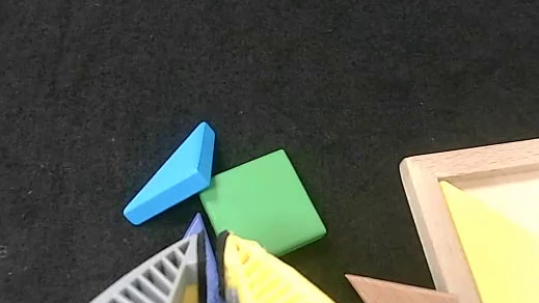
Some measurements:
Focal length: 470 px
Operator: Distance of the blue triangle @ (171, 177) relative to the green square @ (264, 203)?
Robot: around 0.034 metres
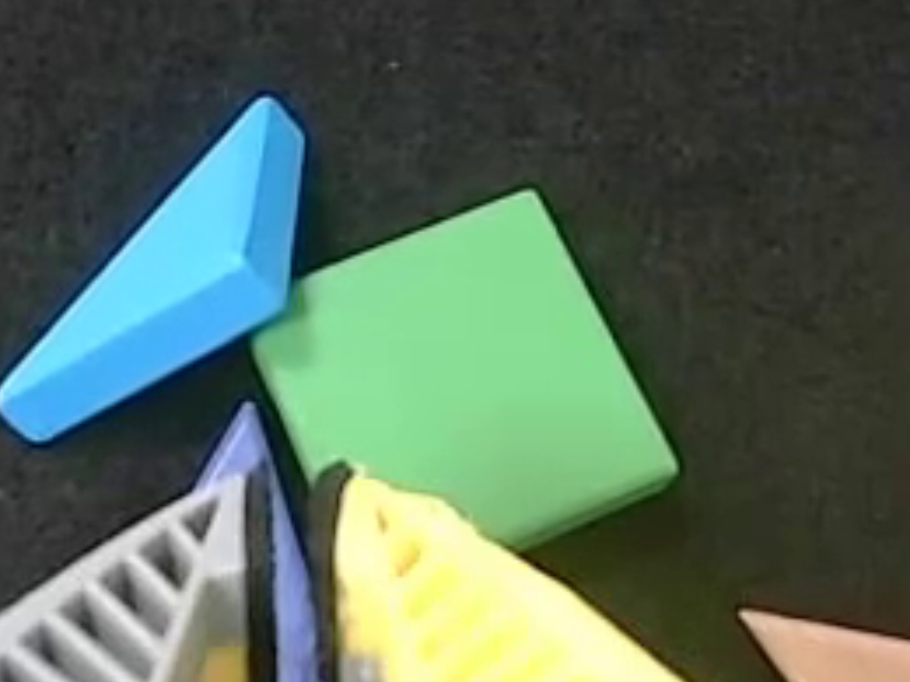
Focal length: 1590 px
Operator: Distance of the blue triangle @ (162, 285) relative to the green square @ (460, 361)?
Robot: around 0.032 metres
